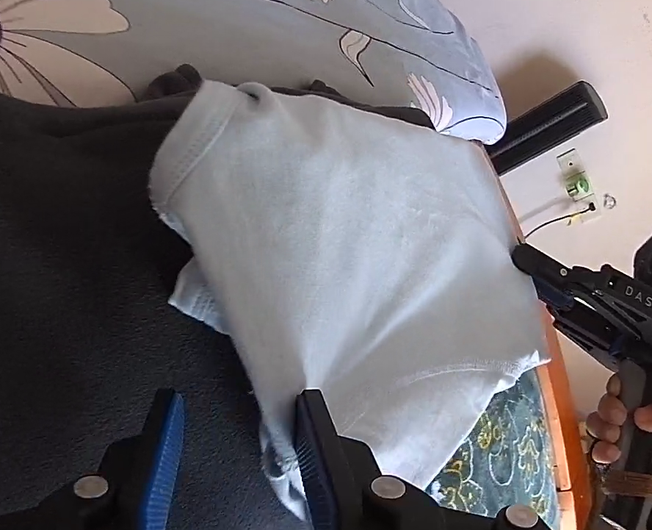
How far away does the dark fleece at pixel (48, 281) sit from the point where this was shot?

approx. 0.126m

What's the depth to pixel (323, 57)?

approx. 0.367m

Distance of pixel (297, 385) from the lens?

approx. 0.125m

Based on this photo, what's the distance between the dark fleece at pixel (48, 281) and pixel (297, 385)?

approx. 0.087m

